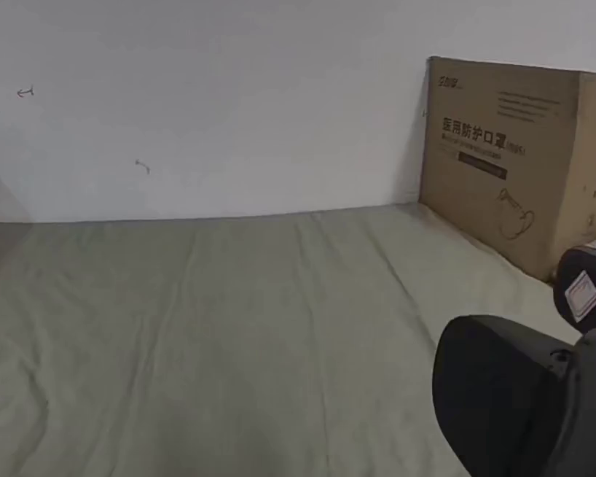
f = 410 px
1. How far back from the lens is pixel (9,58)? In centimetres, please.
The depth is 84.7 centimetres.
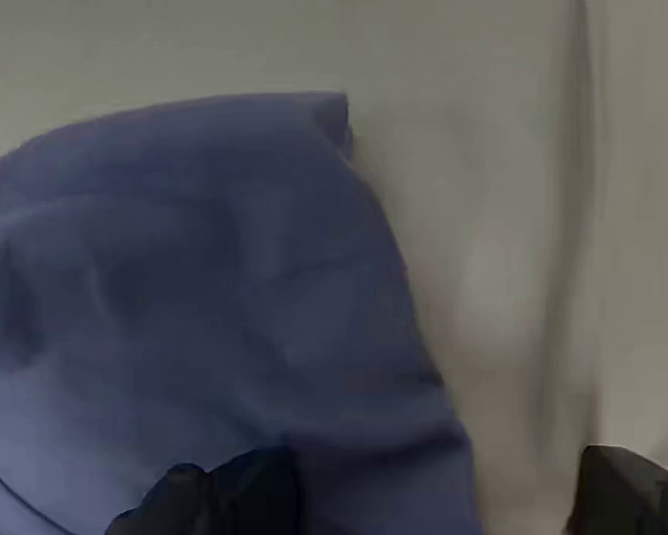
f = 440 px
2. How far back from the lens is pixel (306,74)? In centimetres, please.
The depth is 14.7 centimetres.
